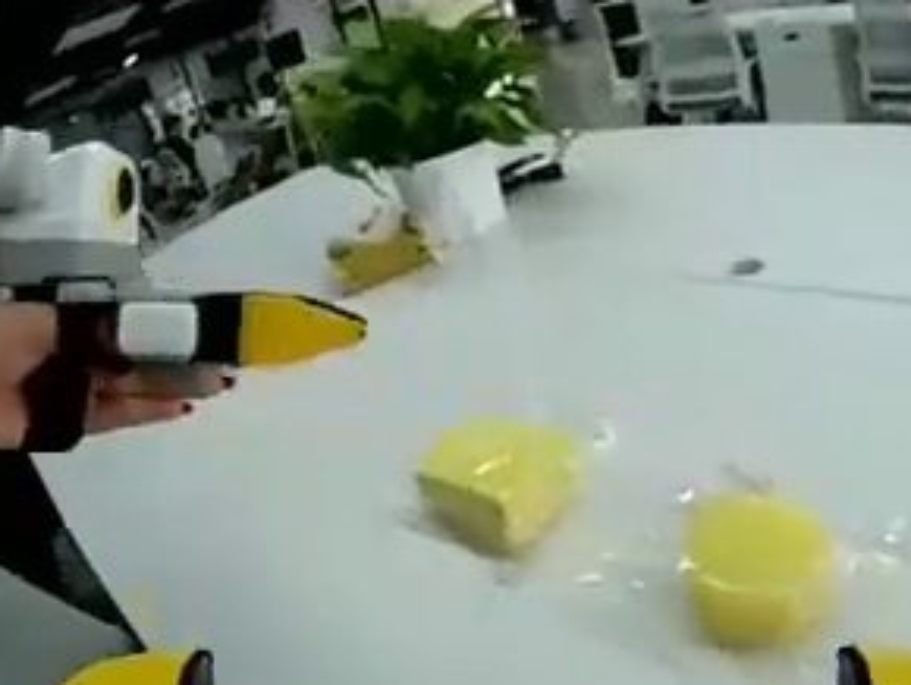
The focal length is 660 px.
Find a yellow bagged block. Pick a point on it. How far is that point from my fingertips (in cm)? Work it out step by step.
Where the fingertips would meet: pixel (578, 635), depth: about 12.8 cm
Yellow bagged block: pixel (501, 479), depth: about 39.8 cm
Forward = object depth - fingertip depth = 39.8 - 12.8 = 27.0 cm
Right of the fingertips: about -2.5 cm
Down from the fingertips: about 1.3 cm
Distance = sqrt(forward^2 + right^2 + down^2) = sqrt(27.0^2 + (-2.5)^2 + 1.3^2) = 27.1 cm
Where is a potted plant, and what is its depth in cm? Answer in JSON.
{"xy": [416, 108], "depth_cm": 75.2}
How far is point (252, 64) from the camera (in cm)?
521.9
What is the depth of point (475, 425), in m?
0.45
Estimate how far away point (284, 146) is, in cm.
552.4
